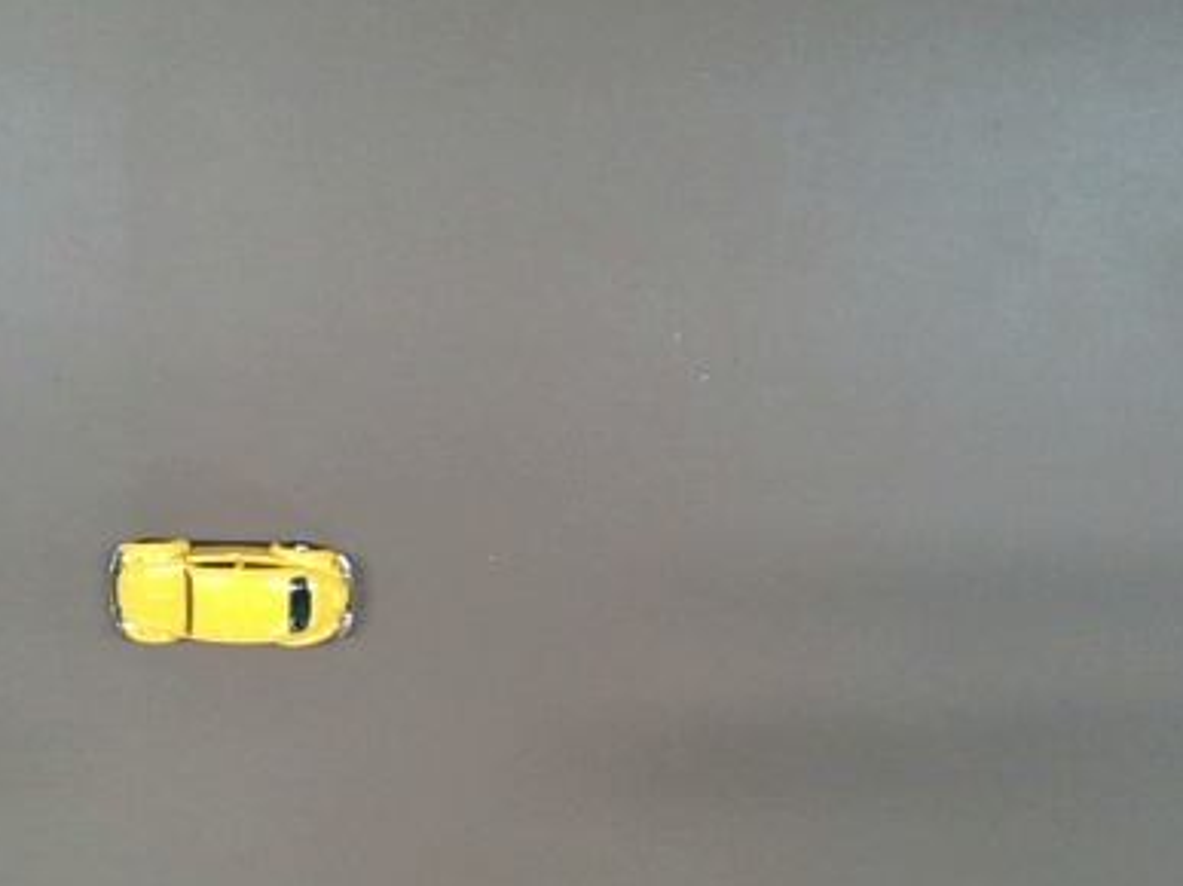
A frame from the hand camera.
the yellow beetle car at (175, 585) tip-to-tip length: 0.110m
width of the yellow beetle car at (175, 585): 0.044m
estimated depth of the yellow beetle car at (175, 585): 0.528m
